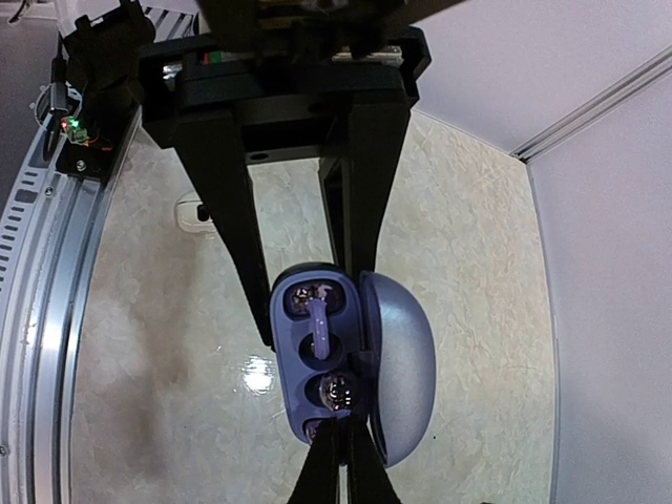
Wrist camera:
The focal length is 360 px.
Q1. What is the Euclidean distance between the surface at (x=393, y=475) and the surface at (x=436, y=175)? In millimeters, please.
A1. Approx. 436 millimeters

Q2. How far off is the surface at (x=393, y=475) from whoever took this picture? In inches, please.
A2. Approx. 14.4 inches

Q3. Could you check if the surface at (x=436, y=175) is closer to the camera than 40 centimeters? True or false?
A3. False

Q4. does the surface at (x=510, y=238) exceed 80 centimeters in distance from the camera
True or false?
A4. False

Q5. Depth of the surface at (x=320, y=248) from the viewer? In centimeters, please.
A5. Approx. 42.2 centimeters

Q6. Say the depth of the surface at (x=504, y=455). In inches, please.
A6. Approx. 17.3 inches

